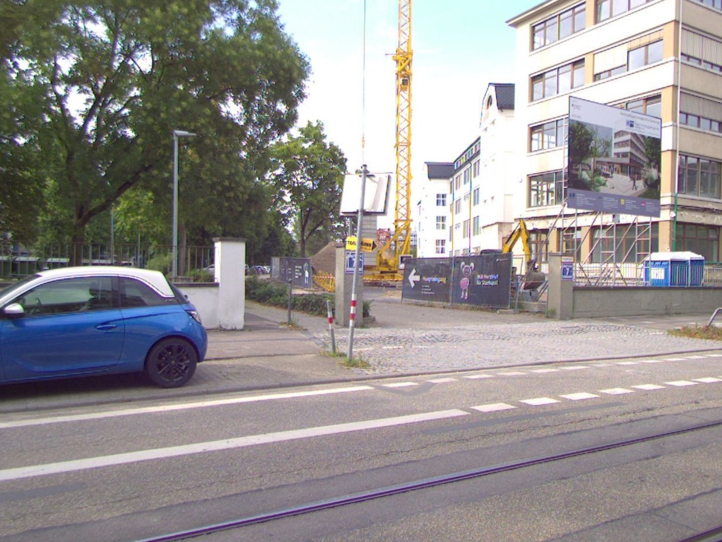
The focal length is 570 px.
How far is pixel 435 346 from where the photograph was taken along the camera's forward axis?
1121 centimetres

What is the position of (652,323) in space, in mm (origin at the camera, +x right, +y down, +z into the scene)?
(8240, 1433, 16389)

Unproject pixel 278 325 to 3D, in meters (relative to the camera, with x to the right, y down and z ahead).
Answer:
(-1.89, 1.18, 13.01)

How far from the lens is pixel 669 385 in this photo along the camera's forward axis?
25.3ft

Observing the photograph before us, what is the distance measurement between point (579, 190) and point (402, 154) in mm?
24661

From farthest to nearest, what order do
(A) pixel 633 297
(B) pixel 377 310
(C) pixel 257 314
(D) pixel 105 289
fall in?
(A) pixel 633 297
(B) pixel 377 310
(C) pixel 257 314
(D) pixel 105 289

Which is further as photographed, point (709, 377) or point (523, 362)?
point (523, 362)

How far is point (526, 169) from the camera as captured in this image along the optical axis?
45605mm

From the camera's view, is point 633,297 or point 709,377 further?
point 633,297

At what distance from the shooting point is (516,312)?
59.7 feet

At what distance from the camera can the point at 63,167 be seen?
1726 centimetres

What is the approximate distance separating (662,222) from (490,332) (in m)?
27.6

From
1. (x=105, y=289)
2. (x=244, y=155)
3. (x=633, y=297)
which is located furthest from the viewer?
(x=244, y=155)

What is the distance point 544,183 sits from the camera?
4885 centimetres

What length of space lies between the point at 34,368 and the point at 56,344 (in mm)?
334

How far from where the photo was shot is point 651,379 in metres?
8.05

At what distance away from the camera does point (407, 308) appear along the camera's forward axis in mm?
18749

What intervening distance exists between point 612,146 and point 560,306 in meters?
6.14

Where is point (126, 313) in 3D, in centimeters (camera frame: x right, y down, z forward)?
(-288, 50, 701)

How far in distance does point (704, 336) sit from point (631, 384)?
27.0 ft

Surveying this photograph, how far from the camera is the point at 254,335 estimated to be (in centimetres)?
1116

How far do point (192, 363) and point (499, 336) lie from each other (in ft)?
24.2

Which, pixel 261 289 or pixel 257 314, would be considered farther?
pixel 261 289
